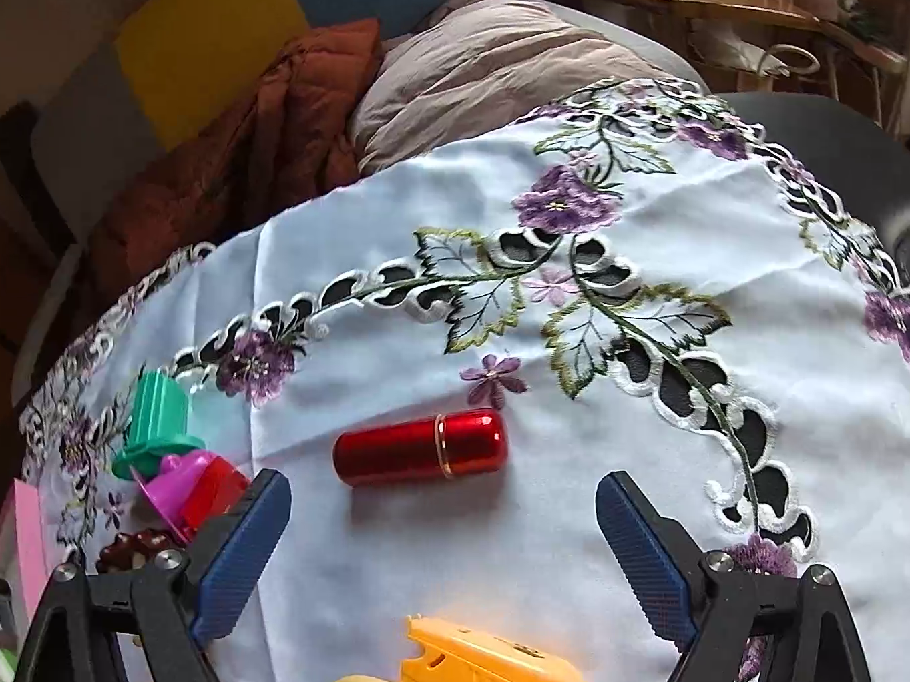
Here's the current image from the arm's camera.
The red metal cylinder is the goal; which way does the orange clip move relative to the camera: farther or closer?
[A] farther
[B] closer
A
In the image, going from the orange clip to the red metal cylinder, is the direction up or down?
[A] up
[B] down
A
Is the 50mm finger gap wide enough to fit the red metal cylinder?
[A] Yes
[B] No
A
